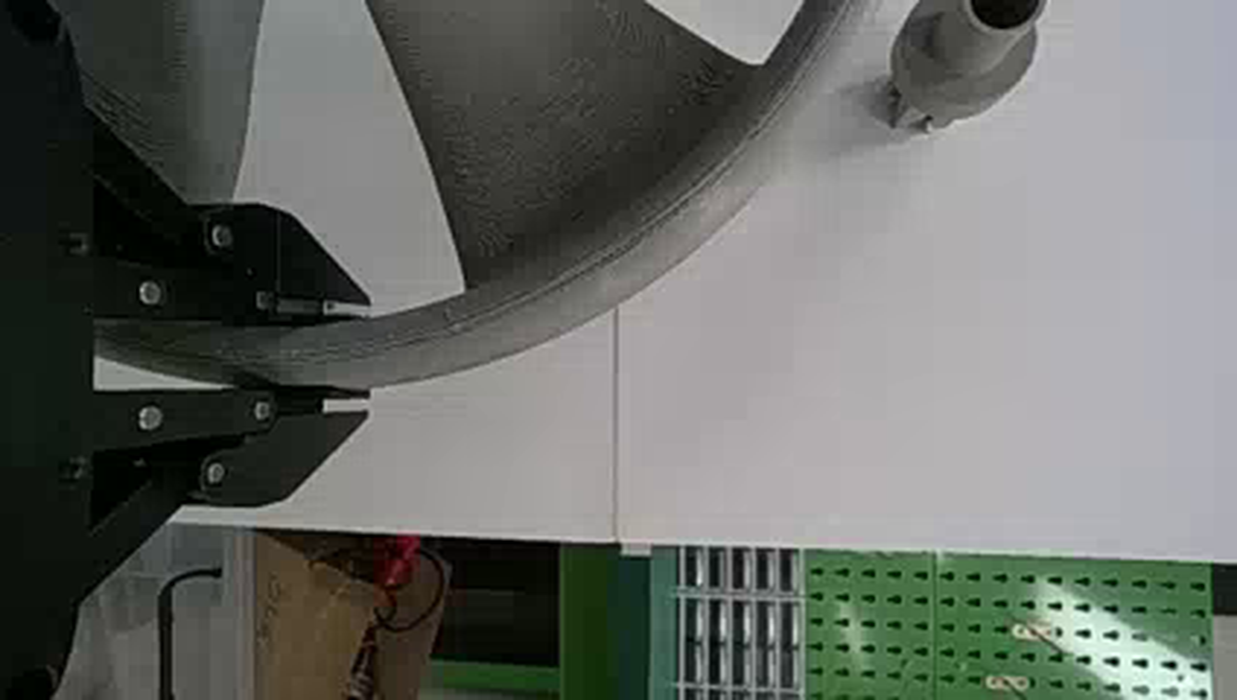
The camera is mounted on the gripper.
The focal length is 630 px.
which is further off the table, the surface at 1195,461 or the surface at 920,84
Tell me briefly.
It's the surface at 920,84.
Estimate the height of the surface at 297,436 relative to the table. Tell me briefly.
It's 0.304 m up.
